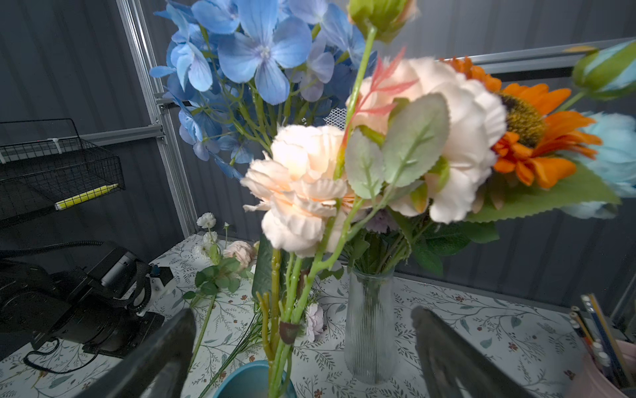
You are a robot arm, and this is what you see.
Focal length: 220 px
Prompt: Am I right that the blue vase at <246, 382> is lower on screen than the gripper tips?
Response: Yes

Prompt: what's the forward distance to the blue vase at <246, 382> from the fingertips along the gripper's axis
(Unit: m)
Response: 0.043 metres

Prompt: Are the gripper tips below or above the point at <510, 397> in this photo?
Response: Above

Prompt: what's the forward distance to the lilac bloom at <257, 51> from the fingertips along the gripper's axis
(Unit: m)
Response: 0.079 metres

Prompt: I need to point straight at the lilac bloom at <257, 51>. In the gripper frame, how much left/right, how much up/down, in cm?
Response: Left: 2.9 centimetres, then up: 9.9 centimetres

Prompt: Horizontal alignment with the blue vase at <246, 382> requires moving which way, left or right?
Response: Left

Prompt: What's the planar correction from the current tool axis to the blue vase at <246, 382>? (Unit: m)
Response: Left: 0.055 metres, then down: 0.135 metres

